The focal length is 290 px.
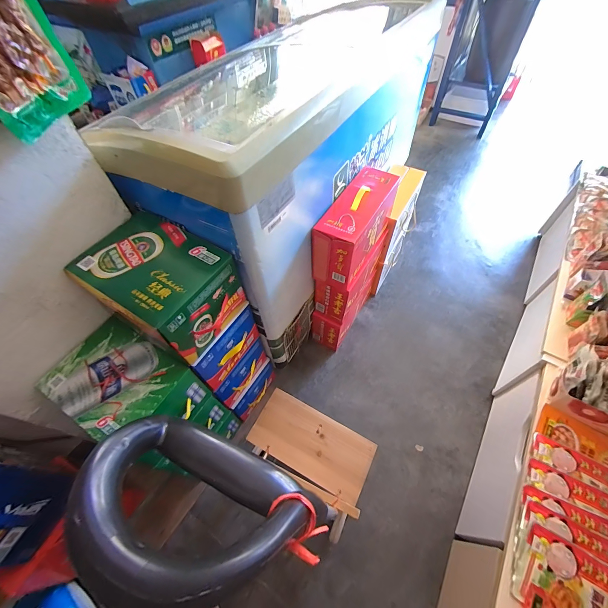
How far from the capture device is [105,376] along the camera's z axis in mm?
657

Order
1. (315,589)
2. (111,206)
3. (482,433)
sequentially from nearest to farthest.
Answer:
(111,206), (315,589), (482,433)

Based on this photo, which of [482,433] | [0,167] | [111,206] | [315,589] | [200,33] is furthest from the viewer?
[200,33]

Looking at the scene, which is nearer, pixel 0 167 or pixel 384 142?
pixel 0 167

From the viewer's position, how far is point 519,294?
134.1cm

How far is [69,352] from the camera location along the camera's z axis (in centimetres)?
69.7

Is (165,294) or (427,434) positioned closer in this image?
(165,294)

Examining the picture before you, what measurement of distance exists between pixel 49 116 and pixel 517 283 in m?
1.704

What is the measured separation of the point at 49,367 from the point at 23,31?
24.54 inches

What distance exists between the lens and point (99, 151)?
564 mm

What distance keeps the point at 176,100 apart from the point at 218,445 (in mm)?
1035

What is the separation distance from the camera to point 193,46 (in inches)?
76.72

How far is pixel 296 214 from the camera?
26.99 inches

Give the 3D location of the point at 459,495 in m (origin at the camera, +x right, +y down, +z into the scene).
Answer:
(0.490, 0.606, 0.927)

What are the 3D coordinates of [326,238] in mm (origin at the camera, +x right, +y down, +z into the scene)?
(61, -175, 780)

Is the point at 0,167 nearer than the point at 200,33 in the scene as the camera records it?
Yes

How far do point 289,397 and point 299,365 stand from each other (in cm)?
29.0

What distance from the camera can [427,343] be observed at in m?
1.244

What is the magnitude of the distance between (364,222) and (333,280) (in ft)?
0.646

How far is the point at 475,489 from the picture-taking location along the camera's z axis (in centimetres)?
89.9

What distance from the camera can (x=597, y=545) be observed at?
57.9 centimetres

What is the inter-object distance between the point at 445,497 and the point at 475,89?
2.536m

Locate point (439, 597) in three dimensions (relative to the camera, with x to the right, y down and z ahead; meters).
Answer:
(0.367, 0.795, 0.794)
